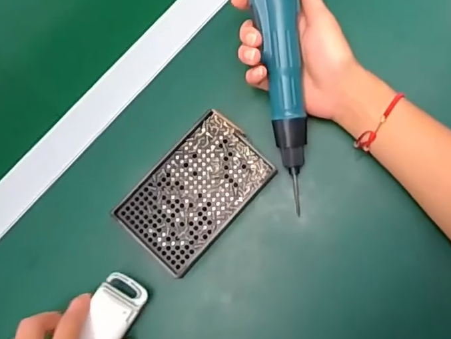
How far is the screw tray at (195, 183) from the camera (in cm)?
46.2
